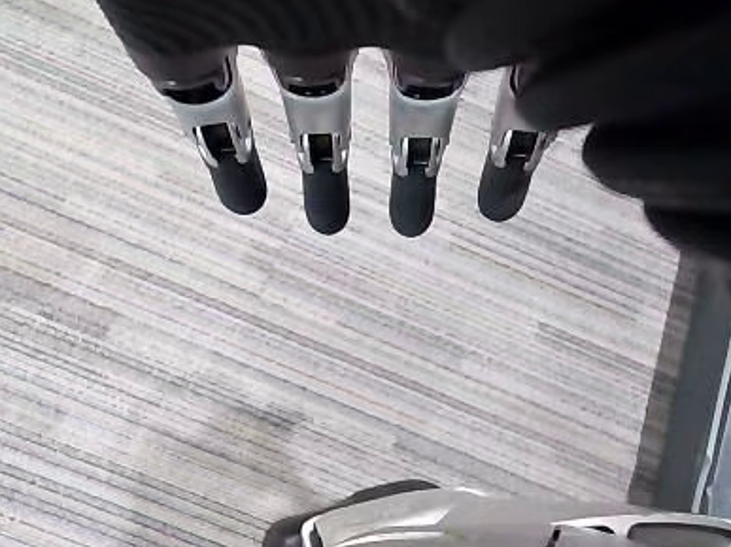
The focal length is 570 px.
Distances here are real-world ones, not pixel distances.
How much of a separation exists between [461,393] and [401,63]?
0.50m

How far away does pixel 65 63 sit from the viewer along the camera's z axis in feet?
2.20

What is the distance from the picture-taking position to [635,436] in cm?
58.4

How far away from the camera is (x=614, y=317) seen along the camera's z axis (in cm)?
63.7

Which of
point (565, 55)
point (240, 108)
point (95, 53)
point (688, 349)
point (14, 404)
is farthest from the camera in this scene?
point (95, 53)

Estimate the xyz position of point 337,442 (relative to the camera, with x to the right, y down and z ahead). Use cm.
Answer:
(-2.8, 16.7, 54.8)

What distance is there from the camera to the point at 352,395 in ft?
1.87

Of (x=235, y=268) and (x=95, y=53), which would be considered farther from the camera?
(x=95, y=53)

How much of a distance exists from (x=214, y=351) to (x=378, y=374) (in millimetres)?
166

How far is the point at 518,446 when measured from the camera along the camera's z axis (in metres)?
0.57

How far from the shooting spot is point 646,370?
24.26 inches

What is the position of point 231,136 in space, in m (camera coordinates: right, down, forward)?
(-0.032, -0.032, 0.147)

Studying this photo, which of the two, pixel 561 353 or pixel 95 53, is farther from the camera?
pixel 95 53

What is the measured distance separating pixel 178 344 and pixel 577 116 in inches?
21.29

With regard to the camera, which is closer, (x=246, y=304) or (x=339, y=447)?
(x=339, y=447)

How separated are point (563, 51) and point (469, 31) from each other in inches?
0.45

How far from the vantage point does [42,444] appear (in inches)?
20.39

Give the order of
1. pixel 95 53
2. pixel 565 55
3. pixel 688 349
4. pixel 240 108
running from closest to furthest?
pixel 565 55 → pixel 240 108 → pixel 688 349 → pixel 95 53

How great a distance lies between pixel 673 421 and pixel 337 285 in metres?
0.38

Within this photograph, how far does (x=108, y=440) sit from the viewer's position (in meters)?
0.53

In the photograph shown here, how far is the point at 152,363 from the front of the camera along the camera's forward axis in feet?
1.83

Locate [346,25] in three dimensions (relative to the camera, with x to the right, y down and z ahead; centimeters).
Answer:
(-0.2, -3.3, 8.4)

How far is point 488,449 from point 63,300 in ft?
1.46
